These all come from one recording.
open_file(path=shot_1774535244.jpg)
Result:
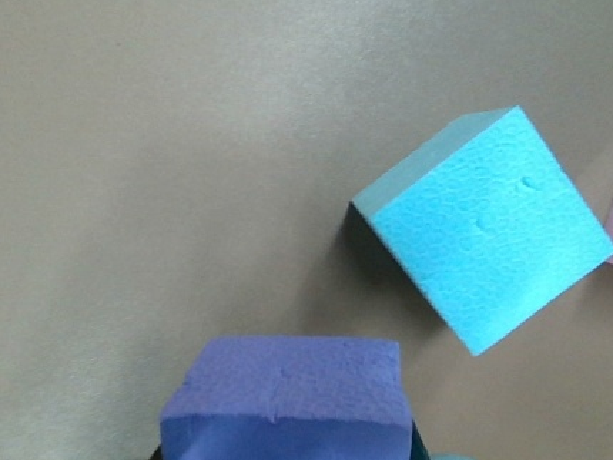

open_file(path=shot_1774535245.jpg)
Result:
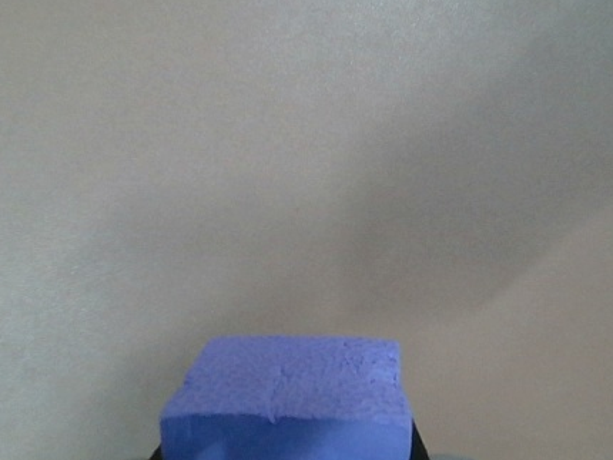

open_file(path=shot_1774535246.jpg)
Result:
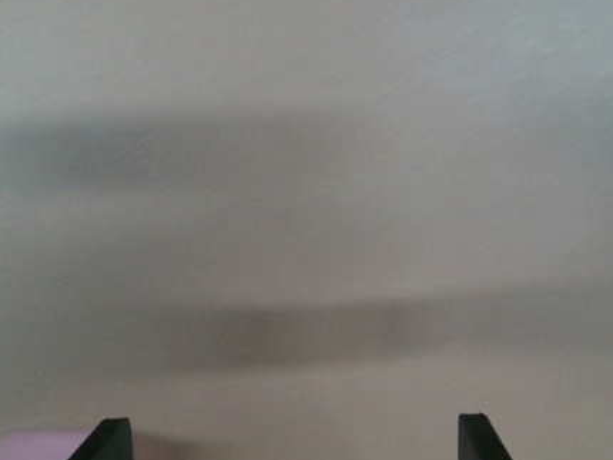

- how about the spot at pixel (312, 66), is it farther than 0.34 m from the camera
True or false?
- False
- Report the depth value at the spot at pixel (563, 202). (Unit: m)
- About 0.235 m
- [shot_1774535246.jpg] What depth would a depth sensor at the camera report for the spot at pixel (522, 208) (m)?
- About 0.237 m
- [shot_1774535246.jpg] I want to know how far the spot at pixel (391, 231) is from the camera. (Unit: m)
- About 0.244 m
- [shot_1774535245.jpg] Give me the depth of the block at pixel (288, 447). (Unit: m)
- About 0.112 m
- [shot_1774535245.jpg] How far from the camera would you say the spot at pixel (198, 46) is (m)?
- About 0.250 m
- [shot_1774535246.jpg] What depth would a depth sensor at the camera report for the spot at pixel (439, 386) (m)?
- About 0.259 m
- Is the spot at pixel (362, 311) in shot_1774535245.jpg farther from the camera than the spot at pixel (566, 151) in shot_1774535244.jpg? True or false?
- True
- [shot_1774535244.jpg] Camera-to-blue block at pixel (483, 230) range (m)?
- About 0.173 m
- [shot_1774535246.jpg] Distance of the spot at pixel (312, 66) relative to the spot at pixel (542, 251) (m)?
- About 0.129 m
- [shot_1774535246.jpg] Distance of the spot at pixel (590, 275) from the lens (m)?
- About 0.241 m
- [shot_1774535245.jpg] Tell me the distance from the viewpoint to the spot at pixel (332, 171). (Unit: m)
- About 0.261 m
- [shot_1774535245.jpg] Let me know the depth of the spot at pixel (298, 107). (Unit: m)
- About 0.256 m
